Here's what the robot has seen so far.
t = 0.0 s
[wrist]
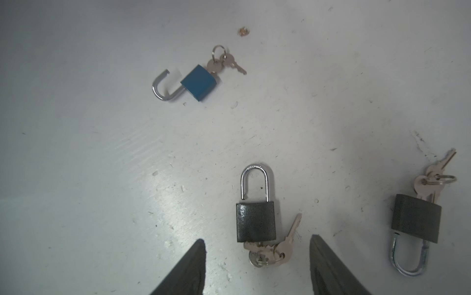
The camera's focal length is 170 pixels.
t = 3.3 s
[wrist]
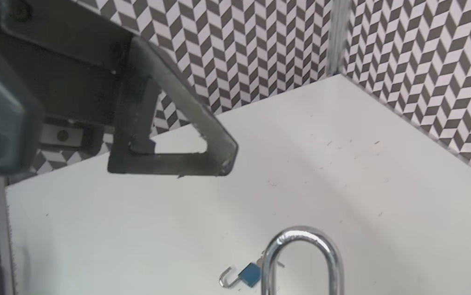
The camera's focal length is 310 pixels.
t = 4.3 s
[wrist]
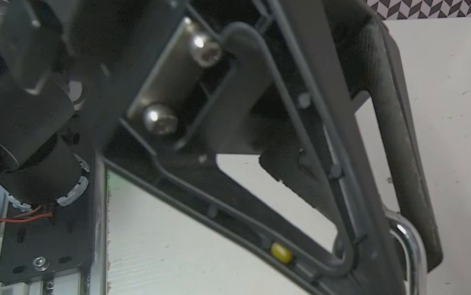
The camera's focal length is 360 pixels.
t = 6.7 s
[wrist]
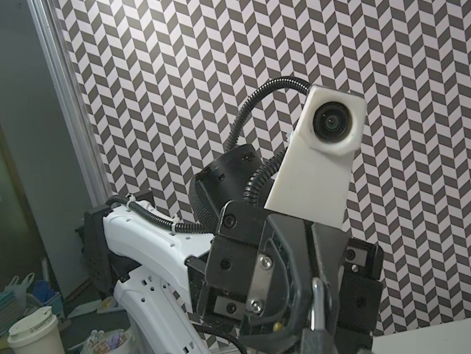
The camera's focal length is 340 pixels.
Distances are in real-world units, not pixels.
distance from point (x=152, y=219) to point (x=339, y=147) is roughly 11.5 inches
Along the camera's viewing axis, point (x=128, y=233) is 17.0 inches out.
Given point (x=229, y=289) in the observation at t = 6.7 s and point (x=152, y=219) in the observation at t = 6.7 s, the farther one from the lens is point (x=152, y=219) in the observation at t = 6.7 s.
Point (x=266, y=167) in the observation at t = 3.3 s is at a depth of 21.8 inches.
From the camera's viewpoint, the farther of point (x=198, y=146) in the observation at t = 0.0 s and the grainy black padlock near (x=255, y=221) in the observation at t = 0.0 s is point (x=198, y=146) in the observation at t = 0.0 s.
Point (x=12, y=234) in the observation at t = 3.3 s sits 19.1 inches from the camera.
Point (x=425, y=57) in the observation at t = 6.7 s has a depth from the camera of 24.1 inches.
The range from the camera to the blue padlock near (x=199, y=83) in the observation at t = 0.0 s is 6.2 inches.
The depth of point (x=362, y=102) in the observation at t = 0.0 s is 6.3 inches.
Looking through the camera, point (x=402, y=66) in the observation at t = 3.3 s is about 25.3 inches away.
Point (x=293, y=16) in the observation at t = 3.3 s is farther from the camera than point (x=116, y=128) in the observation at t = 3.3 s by 21.9 inches.
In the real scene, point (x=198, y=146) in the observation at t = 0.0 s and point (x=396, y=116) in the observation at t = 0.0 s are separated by 7.5 inches, point to point.
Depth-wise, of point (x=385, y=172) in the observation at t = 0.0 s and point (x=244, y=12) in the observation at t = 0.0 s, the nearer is point (x=385, y=172) in the observation at t = 0.0 s.
